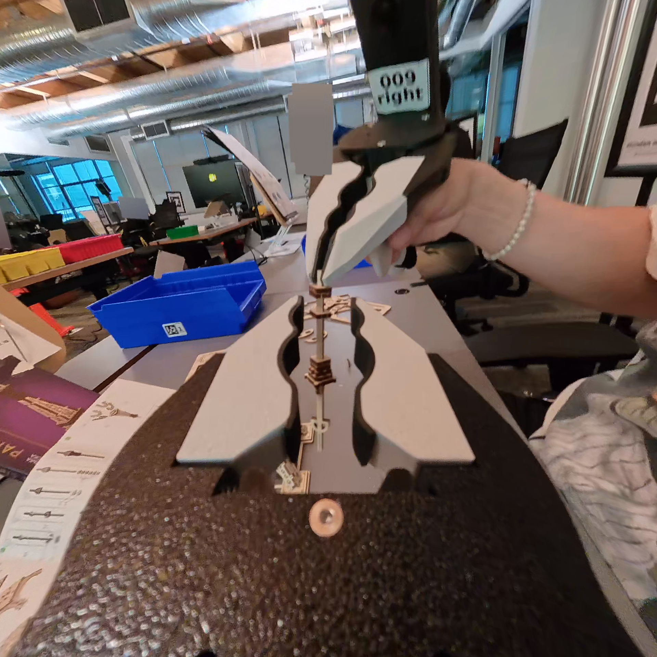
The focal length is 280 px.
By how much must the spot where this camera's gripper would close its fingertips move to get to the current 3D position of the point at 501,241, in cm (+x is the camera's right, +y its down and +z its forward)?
(15.6, -6.4, 9.7)

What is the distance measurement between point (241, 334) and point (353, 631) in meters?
0.55

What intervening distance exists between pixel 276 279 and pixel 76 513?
74.9 centimetres

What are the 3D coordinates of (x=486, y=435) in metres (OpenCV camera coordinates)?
(0.040, 0.027, 0.069)

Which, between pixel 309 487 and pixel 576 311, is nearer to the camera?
pixel 309 487

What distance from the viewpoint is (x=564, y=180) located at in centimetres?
319.1

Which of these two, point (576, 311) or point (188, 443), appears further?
point (576, 311)

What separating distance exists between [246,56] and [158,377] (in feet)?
20.19

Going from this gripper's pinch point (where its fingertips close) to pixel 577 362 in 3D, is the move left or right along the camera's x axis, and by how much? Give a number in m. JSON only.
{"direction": "right", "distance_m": 0.365}

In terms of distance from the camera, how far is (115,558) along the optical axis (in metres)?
0.05

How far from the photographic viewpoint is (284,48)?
14.661 feet

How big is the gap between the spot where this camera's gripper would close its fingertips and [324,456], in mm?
191

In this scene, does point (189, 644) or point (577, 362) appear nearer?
point (189, 644)

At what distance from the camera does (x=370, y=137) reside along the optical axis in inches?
7.67

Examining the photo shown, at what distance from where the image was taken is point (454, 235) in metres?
1.15

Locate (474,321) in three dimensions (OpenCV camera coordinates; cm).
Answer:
(88.0, -4.2, 166.6)

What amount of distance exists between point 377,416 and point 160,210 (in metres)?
4.81

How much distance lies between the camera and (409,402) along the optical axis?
0.256 ft

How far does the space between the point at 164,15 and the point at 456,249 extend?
3.76 metres

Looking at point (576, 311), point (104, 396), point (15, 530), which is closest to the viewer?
point (15, 530)

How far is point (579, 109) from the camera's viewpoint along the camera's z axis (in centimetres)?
292.2

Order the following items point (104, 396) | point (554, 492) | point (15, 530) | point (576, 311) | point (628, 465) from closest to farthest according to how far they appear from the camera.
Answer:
point (554, 492), point (628, 465), point (15, 530), point (104, 396), point (576, 311)

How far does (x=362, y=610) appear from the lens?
40mm

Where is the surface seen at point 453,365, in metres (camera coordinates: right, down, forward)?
(0.170, 0.050, 0.374)

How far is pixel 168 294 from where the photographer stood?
2.363ft

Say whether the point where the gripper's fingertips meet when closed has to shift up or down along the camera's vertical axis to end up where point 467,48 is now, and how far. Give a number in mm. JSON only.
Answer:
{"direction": "up", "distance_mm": 4043}

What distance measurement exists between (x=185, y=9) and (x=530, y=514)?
427.1 centimetres
